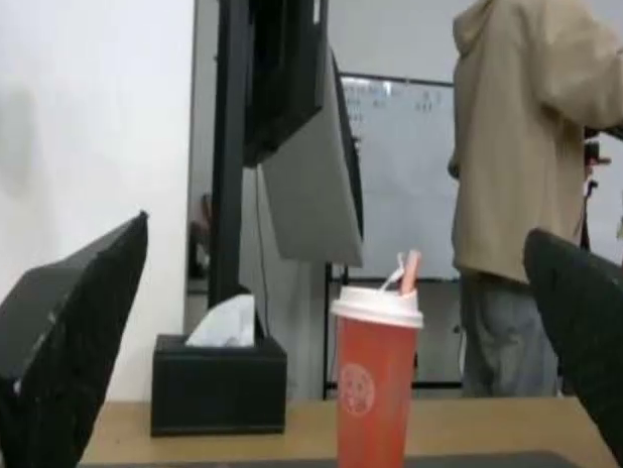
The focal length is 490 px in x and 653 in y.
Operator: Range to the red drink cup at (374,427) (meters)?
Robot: 0.446
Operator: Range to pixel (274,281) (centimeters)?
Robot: 292.1
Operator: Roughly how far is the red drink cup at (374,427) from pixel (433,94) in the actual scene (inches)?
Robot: 105.0
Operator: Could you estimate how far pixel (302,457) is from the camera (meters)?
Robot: 0.653
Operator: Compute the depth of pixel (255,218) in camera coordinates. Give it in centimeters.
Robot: 286.3
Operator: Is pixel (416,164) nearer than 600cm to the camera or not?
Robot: yes
